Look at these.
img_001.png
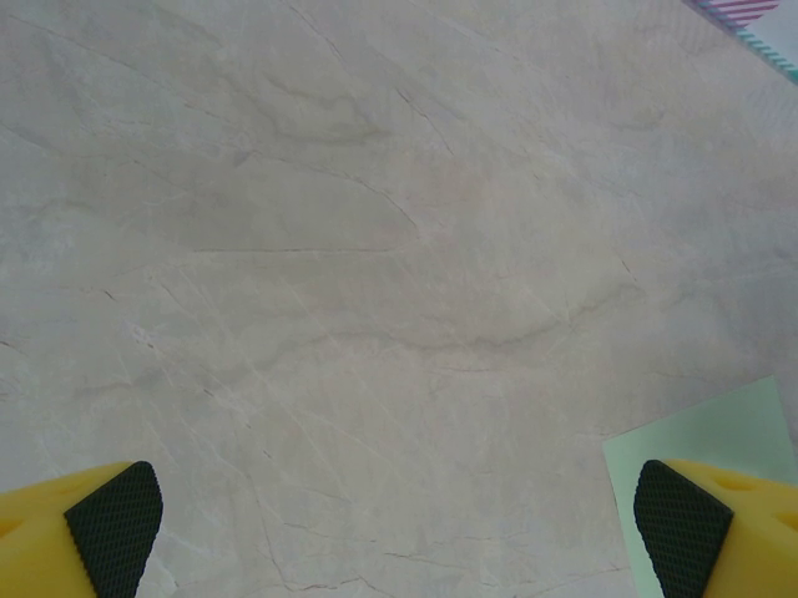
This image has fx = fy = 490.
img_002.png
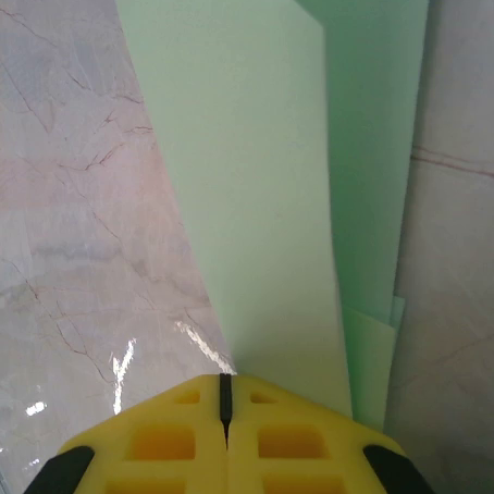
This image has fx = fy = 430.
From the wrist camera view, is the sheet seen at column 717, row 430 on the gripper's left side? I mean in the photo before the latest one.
No
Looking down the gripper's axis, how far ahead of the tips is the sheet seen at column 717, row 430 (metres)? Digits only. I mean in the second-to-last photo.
0.205
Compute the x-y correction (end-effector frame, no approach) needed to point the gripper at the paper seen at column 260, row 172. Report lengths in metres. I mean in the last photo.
0.006 to the right / 0.049 up
